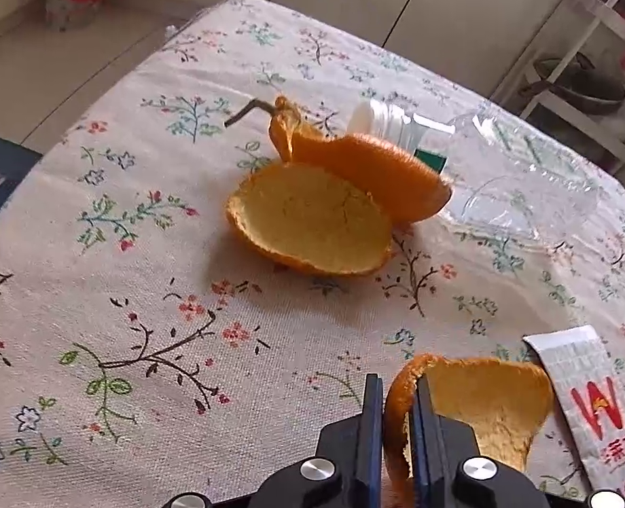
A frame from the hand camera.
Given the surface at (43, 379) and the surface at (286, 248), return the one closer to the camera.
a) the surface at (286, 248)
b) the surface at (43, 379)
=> b)
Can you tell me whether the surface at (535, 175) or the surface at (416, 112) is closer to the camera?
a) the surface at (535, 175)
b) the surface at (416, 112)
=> a)
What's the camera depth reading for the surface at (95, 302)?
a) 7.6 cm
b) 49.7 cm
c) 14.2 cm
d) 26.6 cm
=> c)
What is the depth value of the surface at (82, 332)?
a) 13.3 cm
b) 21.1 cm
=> a)
